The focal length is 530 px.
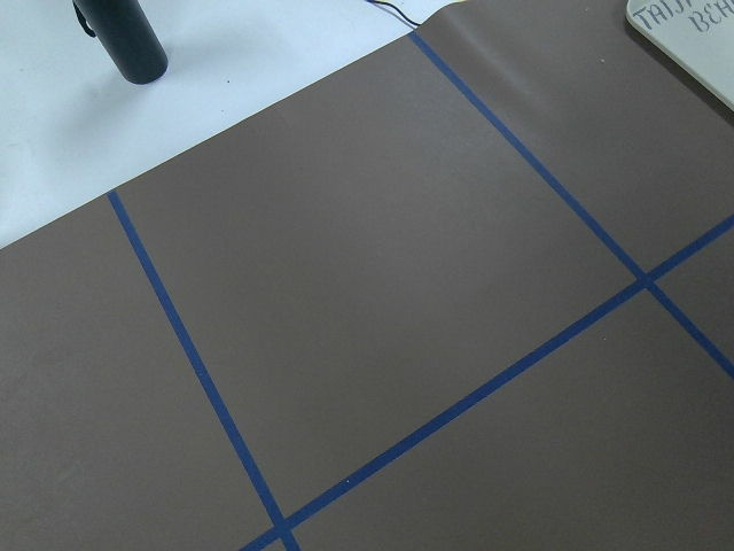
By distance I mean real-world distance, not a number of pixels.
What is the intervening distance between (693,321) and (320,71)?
1.643ft

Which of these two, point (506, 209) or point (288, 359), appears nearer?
point (288, 359)

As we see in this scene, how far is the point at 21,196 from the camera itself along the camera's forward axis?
2.134 ft

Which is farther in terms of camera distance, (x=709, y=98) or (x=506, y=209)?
(x=709, y=98)

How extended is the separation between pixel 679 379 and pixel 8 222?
74.4 centimetres

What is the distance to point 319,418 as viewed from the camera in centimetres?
47.8

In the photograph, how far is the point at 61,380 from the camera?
0.51m

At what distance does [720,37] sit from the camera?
2.022ft

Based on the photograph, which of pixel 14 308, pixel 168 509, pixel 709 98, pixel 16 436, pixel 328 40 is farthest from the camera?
pixel 328 40

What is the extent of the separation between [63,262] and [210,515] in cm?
30.2

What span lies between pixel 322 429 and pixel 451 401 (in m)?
0.12

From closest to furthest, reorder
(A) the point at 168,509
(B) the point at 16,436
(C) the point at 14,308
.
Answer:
(A) the point at 168,509, (B) the point at 16,436, (C) the point at 14,308

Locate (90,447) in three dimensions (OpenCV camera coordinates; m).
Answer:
(-0.250, 0.152, 0.479)

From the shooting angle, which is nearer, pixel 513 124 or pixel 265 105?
pixel 513 124

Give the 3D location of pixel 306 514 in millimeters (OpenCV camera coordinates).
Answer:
(-51, 198, 448)

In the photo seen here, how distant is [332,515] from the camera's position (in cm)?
44.7

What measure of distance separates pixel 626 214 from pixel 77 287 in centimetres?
56.1

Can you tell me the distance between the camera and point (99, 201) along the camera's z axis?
57.9 cm

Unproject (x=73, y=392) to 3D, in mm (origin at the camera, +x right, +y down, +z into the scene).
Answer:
(-275, 106, 500)

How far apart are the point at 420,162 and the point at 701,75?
33.3cm

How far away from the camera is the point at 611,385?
475 mm

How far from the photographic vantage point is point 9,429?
489mm

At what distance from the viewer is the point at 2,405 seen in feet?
1.63
